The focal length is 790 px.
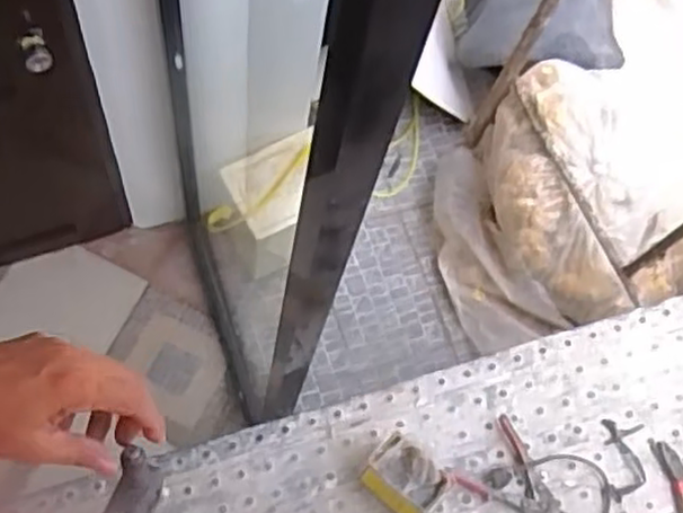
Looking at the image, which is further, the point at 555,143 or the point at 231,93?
the point at 555,143

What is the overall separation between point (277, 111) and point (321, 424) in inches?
40.10

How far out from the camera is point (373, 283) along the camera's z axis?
8.986 ft

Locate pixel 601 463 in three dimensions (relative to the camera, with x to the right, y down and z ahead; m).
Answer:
(0.476, 0.391, 1.516)

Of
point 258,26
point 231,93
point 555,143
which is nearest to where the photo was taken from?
point 258,26

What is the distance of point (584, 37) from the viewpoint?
2813 mm

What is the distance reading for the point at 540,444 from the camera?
1.519 meters

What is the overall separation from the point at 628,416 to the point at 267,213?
1.124 meters

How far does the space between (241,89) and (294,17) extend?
0.325m

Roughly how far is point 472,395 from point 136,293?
1389 millimetres

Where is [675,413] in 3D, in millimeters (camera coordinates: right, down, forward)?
(628, 307, 1588)

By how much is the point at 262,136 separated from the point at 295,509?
1210 mm

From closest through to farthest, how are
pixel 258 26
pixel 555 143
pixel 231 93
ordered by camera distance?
pixel 258 26 → pixel 231 93 → pixel 555 143

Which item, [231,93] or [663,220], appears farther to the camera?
[663,220]

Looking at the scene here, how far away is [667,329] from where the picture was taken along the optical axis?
168.1 cm

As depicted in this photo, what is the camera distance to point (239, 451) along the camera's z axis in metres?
1.441

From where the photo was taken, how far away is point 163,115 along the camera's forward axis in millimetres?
2124

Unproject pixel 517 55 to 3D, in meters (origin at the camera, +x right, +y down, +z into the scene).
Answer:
(0.527, -0.607, 2.658)

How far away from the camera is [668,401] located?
1.602m

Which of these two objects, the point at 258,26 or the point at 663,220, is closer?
the point at 258,26

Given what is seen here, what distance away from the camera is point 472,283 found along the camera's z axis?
2.683 metres

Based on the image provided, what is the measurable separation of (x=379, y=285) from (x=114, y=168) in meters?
0.973

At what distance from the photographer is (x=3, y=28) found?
6.212 feet
